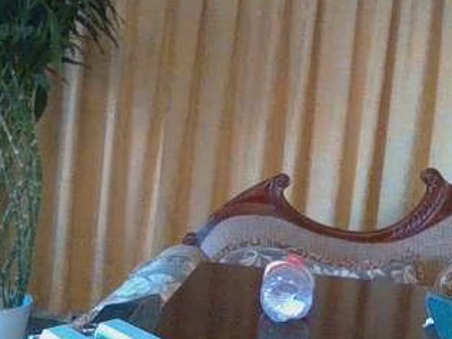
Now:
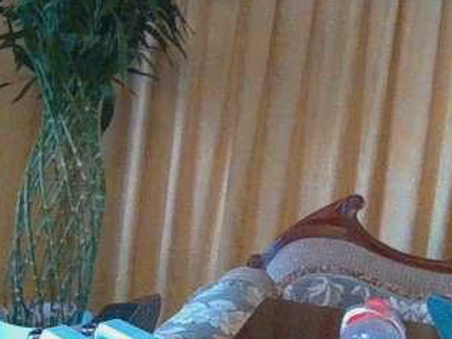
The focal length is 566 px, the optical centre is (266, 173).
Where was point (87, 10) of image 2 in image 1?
[18, 1]
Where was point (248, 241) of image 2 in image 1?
[182, 220]
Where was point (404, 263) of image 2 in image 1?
[326, 235]
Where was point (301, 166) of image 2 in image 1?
[231, 149]
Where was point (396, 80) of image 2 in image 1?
[318, 67]
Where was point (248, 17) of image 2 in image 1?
[176, 7]
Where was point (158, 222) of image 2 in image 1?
[93, 206]
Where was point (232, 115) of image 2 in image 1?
[163, 101]
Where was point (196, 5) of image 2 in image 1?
out of view
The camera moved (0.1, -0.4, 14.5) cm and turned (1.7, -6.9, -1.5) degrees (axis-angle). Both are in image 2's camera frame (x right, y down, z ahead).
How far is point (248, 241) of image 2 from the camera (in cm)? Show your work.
In image 1: (182, 220)
Lens distortion: small
Without the rotation = (182, 220) rotated by (-1.7, 6.9, 1.5) degrees = (249, 235)
Shift in y = 235 - 241 = -6 px, too small to triangulate
Depth by eye ≈ 260.9 cm
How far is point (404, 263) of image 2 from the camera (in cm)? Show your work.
In image 1: (326, 235)
Lens distortion: small
Without the rotation = (326, 235) rotated by (-1.7, 6.9, 1.5) degrees = (395, 256)
Shift in x = 395 - 404 = -9 px, too small to triangulate
Depth by eye ≈ 191.5 cm
